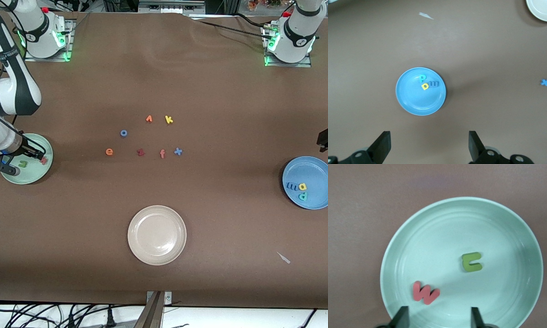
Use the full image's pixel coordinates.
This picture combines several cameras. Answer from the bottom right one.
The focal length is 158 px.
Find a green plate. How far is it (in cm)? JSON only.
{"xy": [511, 232], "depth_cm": 19.7}
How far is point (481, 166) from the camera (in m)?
0.189
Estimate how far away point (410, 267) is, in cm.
20.1
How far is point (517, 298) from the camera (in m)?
0.220
